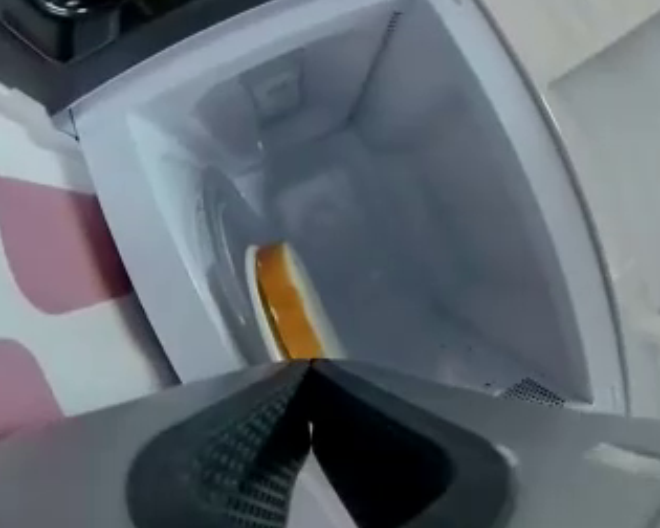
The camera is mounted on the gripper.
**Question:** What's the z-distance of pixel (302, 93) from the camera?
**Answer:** 27.7 centimeters

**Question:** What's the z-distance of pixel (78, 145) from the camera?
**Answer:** 13.8 centimeters

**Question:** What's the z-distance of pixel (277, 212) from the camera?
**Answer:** 39.2 centimeters

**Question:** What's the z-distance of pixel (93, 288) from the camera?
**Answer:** 13.6 centimeters

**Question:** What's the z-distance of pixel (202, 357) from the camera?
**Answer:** 15.3 centimeters

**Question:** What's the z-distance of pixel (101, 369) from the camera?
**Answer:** 12.1 centimeters

